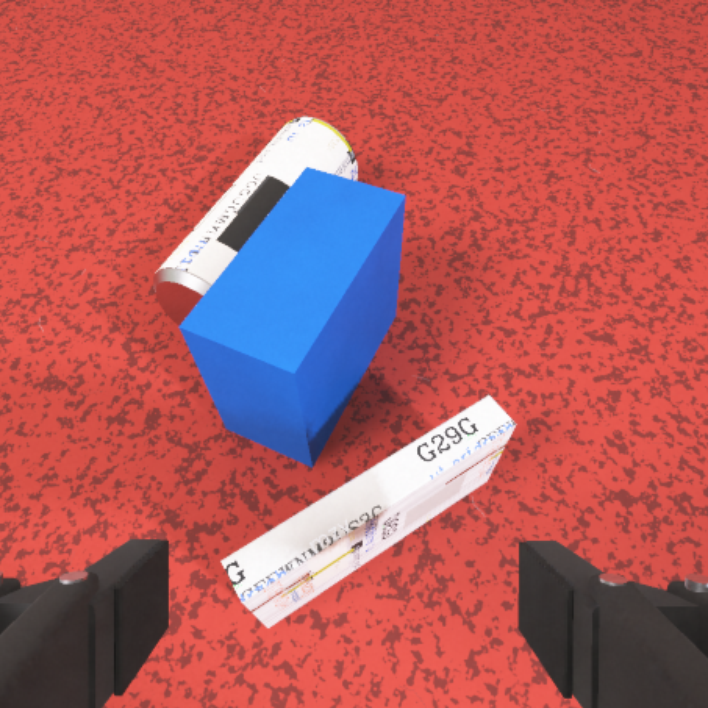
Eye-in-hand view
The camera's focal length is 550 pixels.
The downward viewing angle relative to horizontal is 55°.
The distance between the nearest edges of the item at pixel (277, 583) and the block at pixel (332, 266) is 1.3 in.
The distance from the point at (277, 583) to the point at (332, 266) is 4.5 in.
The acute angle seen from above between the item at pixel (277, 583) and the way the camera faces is 58°.
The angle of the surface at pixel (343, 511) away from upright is 90°.
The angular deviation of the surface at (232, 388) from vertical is 0°.
